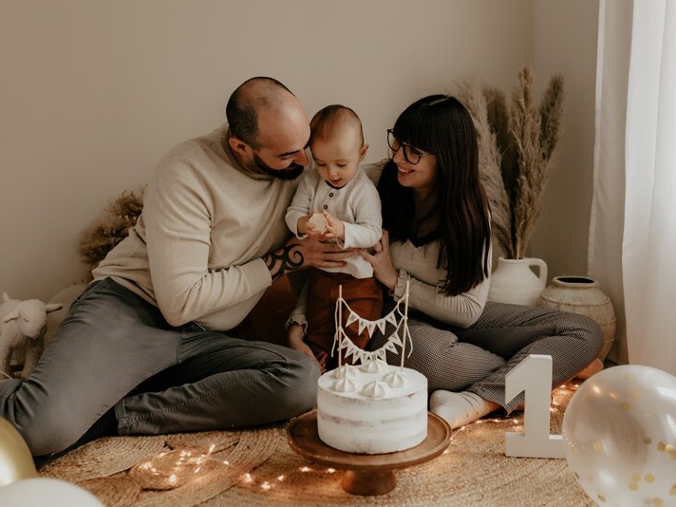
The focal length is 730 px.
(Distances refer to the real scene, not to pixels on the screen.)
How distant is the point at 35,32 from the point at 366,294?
5.34 feet

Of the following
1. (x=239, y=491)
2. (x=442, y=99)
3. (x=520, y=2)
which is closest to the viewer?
(x=239, y=491)

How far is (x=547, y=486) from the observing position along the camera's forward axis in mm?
1647

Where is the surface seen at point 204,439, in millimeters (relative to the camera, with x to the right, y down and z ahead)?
(-354, 492, 1950)

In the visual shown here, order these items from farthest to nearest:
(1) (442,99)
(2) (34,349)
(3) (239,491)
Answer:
1. (2) (34,349)
2. (1) (442,99)
3. (3) (239,491)

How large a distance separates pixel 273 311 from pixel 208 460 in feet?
2.65

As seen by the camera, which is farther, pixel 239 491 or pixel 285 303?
pixel 285 303

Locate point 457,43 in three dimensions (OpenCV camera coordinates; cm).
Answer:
(49, -87, 303)

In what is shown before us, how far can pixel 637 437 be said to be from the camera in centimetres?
134

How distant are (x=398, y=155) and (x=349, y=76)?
93cm

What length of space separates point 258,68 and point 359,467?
1.85 meters

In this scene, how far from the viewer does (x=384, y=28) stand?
296 centimetres

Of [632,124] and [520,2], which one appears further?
[520,2]

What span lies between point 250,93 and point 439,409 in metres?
0.99

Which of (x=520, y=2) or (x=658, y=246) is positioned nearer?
(x=658, y=246)

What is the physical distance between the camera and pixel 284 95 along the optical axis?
6.50 ft

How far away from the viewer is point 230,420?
199 centimetres

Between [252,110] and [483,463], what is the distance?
1.08 m

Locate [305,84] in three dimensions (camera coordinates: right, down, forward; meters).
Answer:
(-0.13, -0.67, 2.92)

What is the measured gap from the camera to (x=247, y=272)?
2.09 metres

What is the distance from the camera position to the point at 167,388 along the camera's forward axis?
2.07m

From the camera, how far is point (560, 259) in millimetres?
3031

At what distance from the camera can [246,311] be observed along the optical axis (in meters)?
2.21
